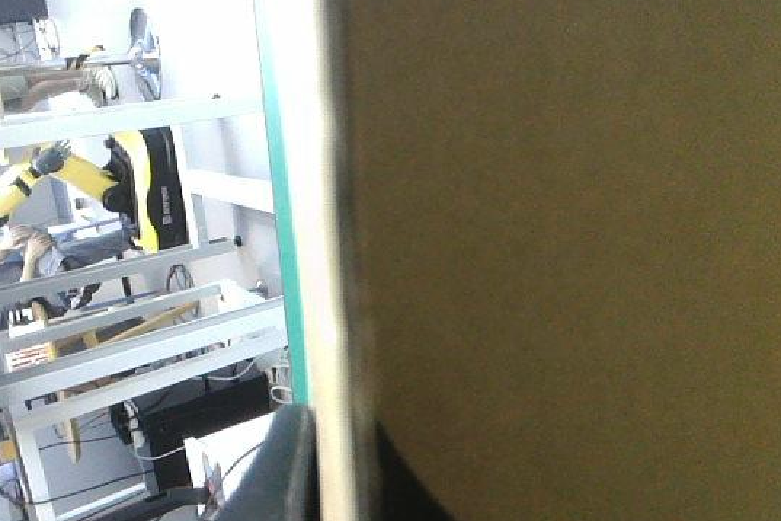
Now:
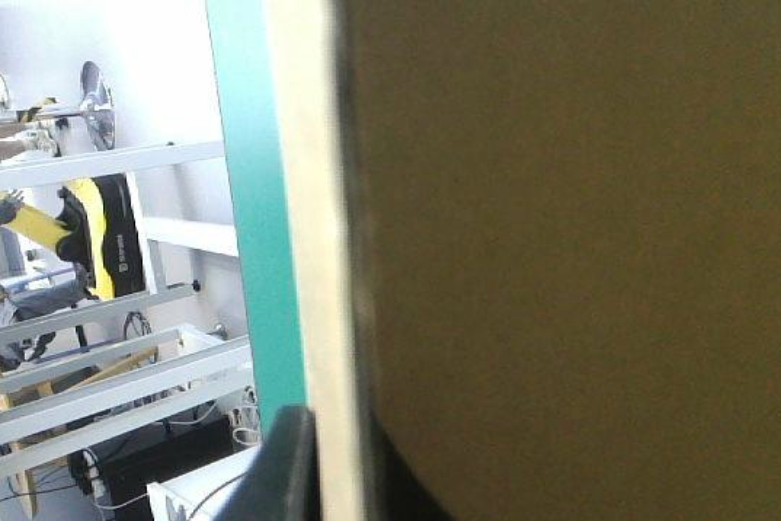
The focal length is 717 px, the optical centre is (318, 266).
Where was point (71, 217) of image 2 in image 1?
[118, 168]
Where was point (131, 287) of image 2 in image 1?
[175, 240]
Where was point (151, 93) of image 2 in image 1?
[199, 44]
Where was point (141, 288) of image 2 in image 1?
[185, 242]
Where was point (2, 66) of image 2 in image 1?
[53, 11]
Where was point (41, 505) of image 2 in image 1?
[84, 453]
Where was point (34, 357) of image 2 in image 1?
[80, 305]
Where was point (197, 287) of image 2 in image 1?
[238, 243]
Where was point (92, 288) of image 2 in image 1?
[136, 240]
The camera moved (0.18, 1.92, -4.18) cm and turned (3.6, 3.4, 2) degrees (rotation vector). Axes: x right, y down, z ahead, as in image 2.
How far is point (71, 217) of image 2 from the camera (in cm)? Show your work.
Same point in image 1: (118, 168)
Lens distortion: small
Corrected for the turn = (118, 168) rotated by (-3.6, -3.4, -2) degrees = (70, 220)
Parallax in y = 220 - 217 = 3 px, too small to triangulate
Depth by eye ≈ 344.3 cm
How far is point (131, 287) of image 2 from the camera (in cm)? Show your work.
Same point in image 1: (175, 240)
Lens distortion: small
Corrected for the turn = (175, 240) rotated by (-3.6, -3.4, -2) degrees = (130, 291)
Parallax in y = 291 - 287 = 4 px, too small to triangulate
Depth by eye ≈ 333.0 cm
